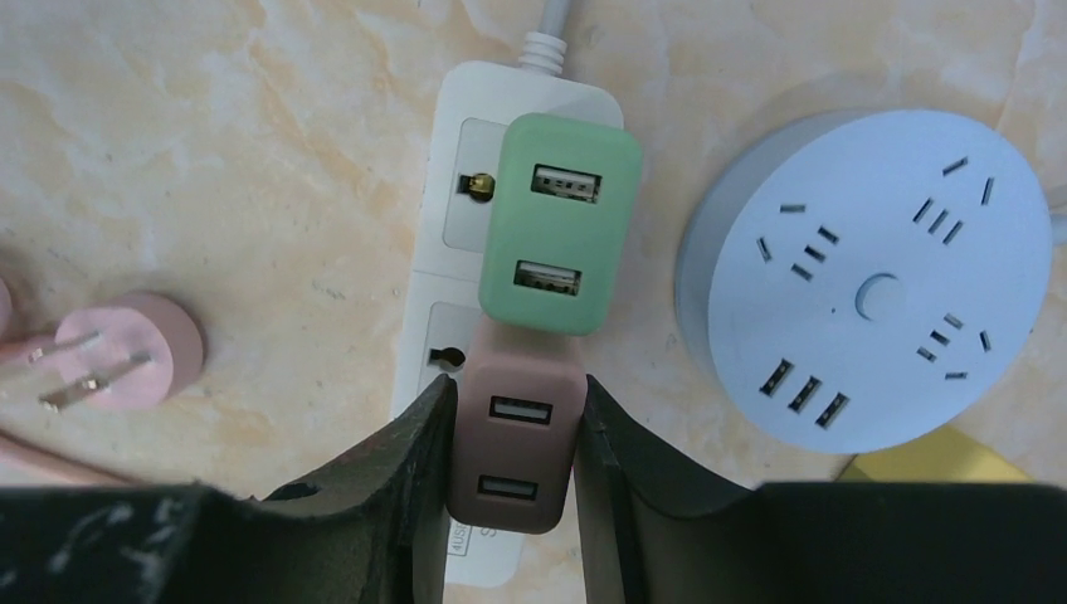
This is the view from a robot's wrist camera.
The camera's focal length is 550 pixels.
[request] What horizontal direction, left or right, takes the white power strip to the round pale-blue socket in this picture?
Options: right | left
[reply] right
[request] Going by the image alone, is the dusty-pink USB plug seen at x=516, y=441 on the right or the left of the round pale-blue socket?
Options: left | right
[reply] left
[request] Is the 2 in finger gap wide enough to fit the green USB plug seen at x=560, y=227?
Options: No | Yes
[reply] Yes
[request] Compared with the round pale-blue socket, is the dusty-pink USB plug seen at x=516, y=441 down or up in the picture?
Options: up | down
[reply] down
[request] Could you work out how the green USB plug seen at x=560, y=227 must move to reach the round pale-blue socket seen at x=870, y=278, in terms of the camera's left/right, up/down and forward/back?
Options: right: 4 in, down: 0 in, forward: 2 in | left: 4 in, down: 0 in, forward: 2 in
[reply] right: 4 in, down: 0 in, forward: 2 in
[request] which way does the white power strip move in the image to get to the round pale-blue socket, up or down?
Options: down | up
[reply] down
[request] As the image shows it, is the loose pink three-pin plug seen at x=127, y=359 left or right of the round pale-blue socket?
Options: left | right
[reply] left
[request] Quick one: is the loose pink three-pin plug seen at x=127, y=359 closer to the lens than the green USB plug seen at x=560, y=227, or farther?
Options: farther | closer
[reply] farther
